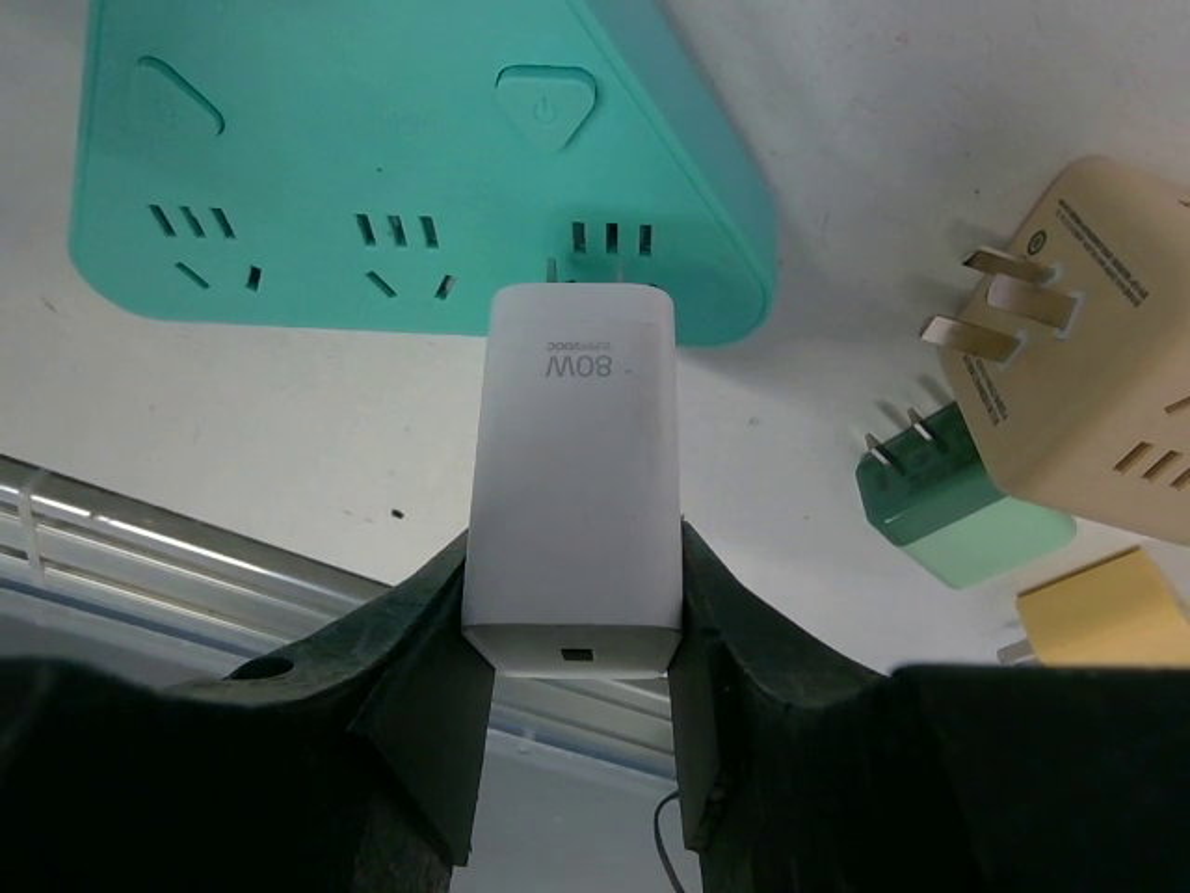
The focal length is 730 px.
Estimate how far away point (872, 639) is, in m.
0.280
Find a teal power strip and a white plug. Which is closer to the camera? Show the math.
Teal power strip: pixel (320, 162), depth ≈ 13.2 cm
White plug: pixel (571, 596), depth ≈ 10.0 cm
Compare the depths: 10.0 < 13.2
Closer: white plug
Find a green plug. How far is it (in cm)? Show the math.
Pixel: (932, 497)
Opposite edges: (891, 442), (1018, 567)
Size in pixels = √((1018 - 891)² + (567 - 442)²) = 178 px
True size ≈ 5.1 cm
Depth = focal length · true size / size in pixels = 730 · 5.1 / 178 = 20.9 cm
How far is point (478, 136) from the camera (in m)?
0.125
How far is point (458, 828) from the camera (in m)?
0.103
